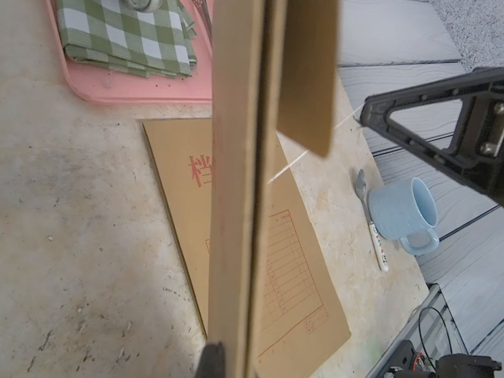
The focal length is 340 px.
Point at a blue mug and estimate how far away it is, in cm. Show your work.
Pixel: (400, 210)
Edges: (377, 228), (436, 209)
Size in the image = sqrt((436 - 377)**2 + (228 - 209)**2) = 62 px
True size ~ 11.9 cm
Depth = focal length * true size / size in the image = 340 * 11.9 / 62 = 65.3 cm
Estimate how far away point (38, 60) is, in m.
0.339
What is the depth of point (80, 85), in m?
0.357
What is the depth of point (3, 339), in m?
0.251
